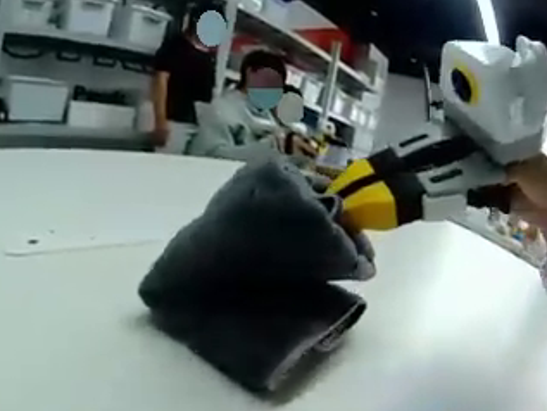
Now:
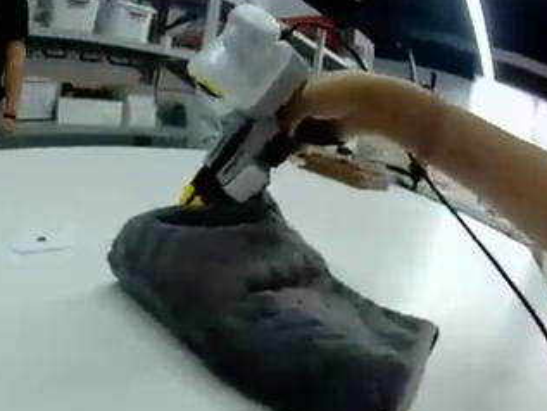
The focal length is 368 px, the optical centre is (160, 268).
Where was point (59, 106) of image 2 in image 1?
[71, 108]
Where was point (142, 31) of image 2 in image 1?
[157, 37]
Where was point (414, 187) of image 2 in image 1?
hidden
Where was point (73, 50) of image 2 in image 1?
[87, 54]
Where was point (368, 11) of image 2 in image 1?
[383, 25]
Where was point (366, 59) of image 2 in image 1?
[380, 74]
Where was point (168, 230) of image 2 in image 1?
moved
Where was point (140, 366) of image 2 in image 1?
[133, 381]
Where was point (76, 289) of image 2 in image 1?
[71, 294]
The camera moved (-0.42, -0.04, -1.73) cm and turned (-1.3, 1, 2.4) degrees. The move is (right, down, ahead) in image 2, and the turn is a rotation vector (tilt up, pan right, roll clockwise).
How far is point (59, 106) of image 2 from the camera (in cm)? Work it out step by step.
Match in image 1: (71, 108)
Lens distortion: too large to triangulate
Estimated depth ≈ 208.7 cm
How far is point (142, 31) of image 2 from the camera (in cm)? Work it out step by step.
Match in image 1: (157, 37)
Lens distortion: too large to triangulate
Estimated depth ≈ 196.7 cm
